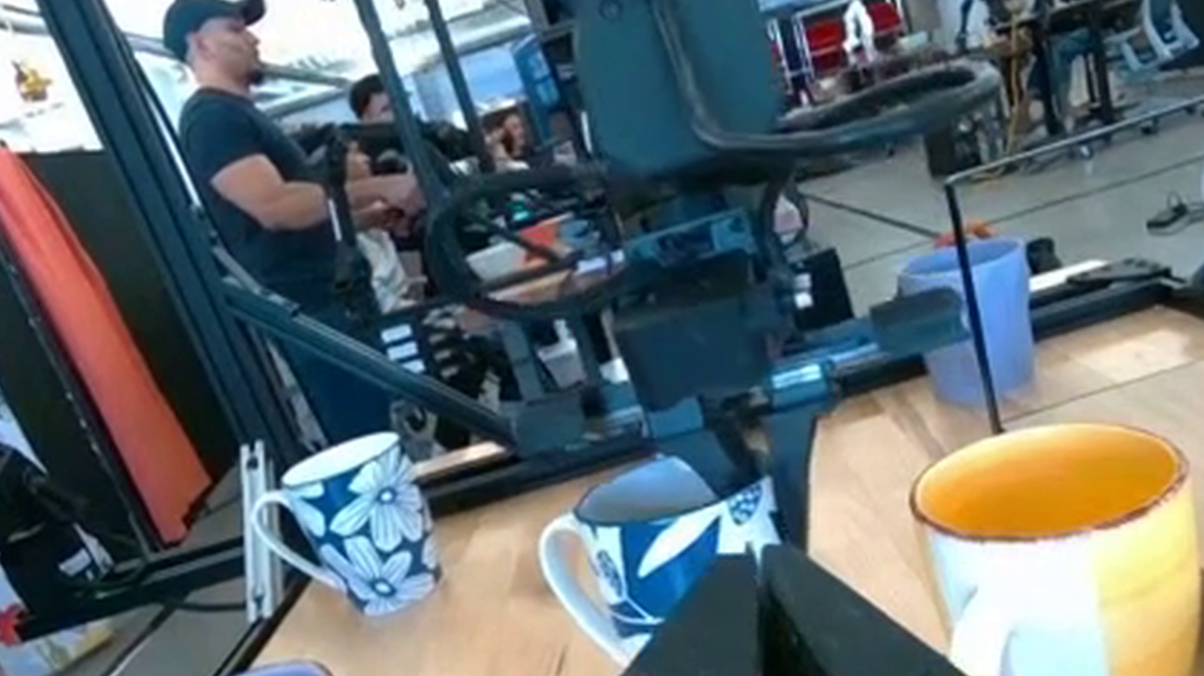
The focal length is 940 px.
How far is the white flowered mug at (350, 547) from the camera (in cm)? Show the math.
True size ≈ 11.4 cm
Edges: (315, 456), (376, 614)
Apparent size = √((376 − 315)² + (614 − 456)²) = 169 px
Distance = focal length × true size / apparent size = 940 × 11.4 / 169 = 63.4 cm
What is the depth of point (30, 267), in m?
3.412
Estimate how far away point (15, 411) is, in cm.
325.0
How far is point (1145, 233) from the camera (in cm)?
386.0
